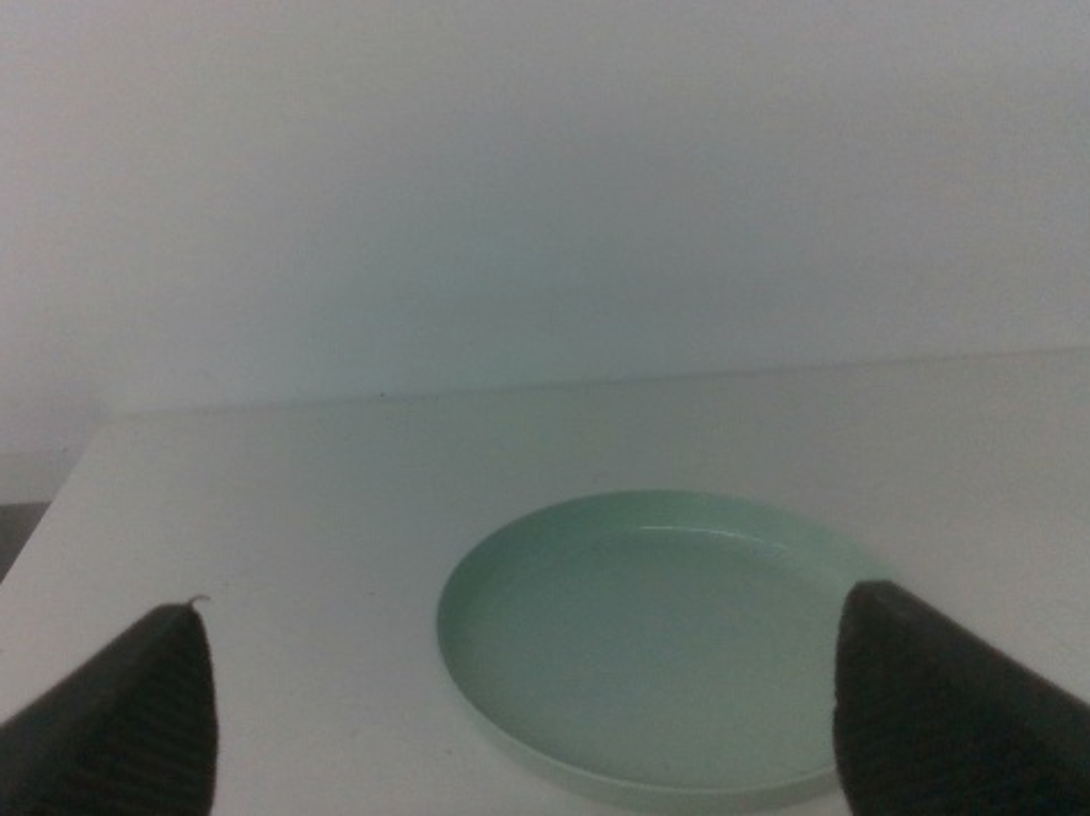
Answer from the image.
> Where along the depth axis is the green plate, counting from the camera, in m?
about 0.408 meters
